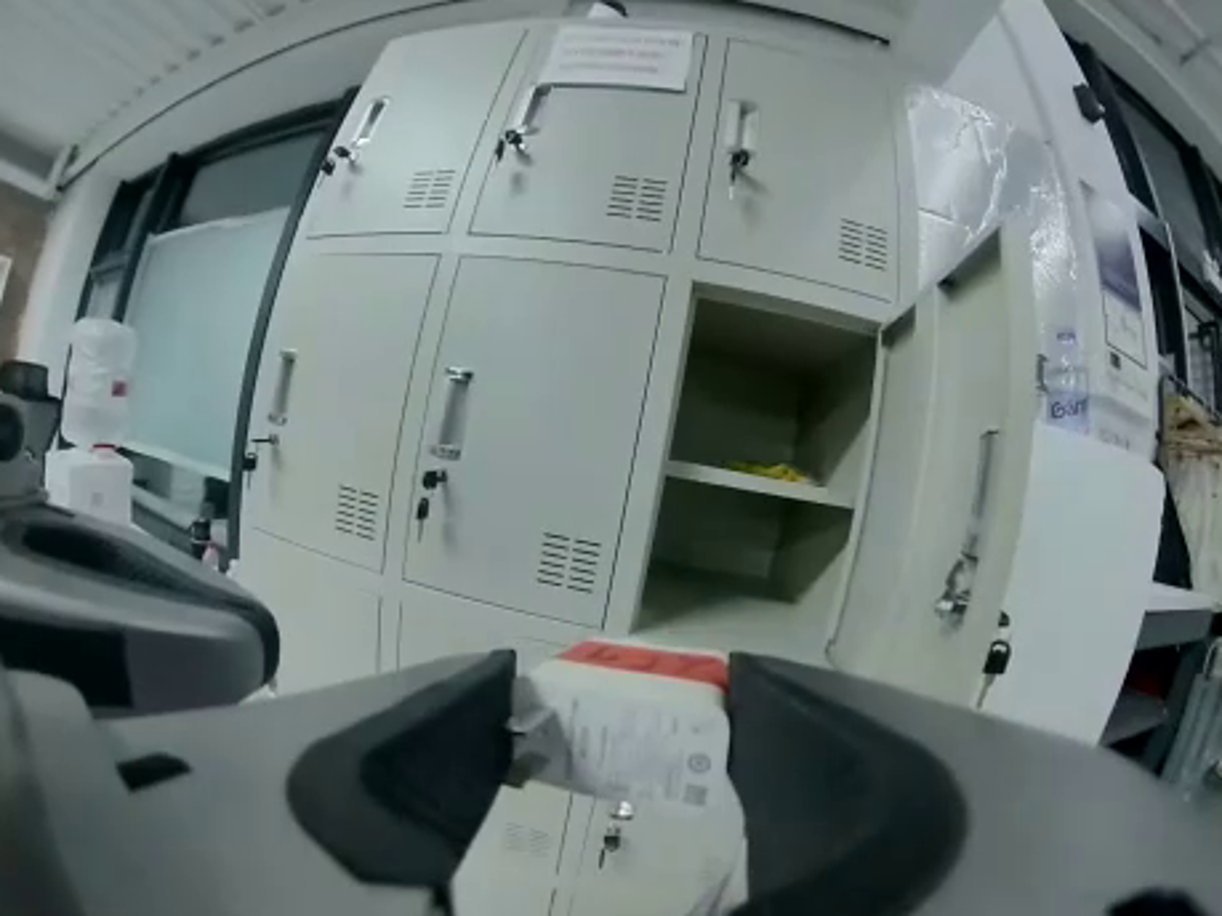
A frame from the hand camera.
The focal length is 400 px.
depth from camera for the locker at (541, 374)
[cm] 45.7
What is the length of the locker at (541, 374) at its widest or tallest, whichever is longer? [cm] 41.6
